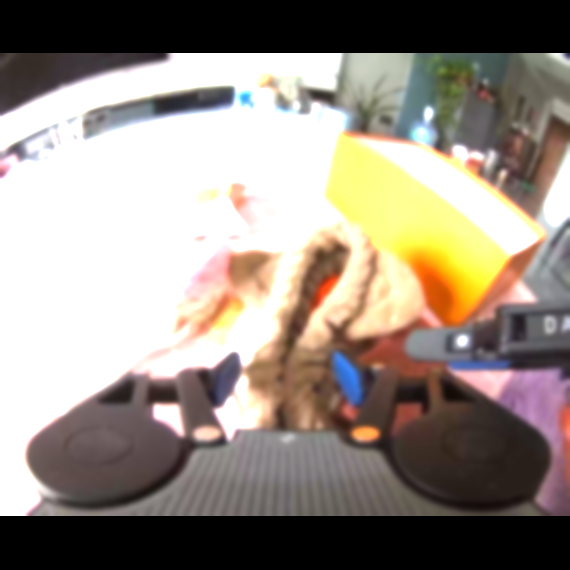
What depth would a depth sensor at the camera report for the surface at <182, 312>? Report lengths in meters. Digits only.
0.200
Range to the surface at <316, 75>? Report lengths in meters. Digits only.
1.452
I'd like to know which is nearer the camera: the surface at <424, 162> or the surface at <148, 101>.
surface at <424, 162>
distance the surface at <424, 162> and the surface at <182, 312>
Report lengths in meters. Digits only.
0.495
